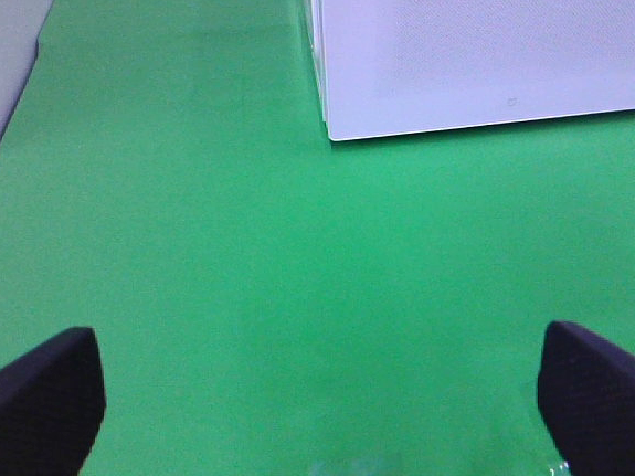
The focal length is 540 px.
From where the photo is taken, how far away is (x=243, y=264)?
46.9 cm

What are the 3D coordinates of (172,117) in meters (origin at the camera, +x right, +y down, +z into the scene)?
(-0.161, -0.134, 0.607)

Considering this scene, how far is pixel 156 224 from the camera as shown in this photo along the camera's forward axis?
0.505m

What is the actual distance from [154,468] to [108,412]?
56mm

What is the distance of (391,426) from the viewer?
0.371 m

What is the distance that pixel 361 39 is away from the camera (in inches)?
18.06

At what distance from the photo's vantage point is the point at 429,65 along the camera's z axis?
0.489 metres

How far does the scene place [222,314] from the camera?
0.438 meters

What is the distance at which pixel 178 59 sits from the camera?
0.683 meters

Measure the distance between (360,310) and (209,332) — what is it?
0.119m

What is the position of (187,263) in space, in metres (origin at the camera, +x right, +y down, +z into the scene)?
(-0.113, 0.022, 0.474)

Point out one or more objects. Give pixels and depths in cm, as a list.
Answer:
- green table (249, 267): 46.6 cm

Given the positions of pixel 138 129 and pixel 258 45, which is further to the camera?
pixel 258 45

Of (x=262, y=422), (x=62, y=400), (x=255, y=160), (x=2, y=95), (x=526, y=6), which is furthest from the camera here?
(x=2, y=95)

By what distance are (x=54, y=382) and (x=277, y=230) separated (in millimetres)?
391

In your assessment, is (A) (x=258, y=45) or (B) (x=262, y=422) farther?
(A) (x=258, y=45)

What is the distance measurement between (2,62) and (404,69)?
0.475 meters

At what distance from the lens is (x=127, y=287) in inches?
18.14
